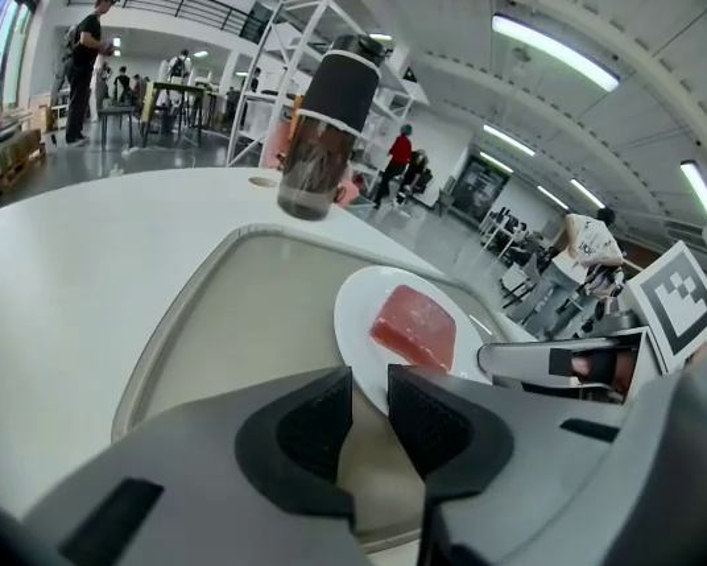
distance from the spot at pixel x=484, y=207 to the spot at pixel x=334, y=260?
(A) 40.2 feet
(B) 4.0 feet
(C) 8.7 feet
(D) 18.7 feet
(D)
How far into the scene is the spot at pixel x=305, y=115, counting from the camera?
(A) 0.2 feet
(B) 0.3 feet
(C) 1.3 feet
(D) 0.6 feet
(D)
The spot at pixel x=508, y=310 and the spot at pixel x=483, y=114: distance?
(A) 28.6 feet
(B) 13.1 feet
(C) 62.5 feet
(B)
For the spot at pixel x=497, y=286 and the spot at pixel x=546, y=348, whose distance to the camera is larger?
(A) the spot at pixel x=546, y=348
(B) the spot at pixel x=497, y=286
(B)
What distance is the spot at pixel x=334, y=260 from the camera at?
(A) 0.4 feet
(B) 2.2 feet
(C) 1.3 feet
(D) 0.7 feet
(D)
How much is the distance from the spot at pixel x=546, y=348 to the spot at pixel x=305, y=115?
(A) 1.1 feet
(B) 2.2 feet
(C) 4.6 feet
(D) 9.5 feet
(A)
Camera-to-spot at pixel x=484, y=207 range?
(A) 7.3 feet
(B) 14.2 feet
(B)
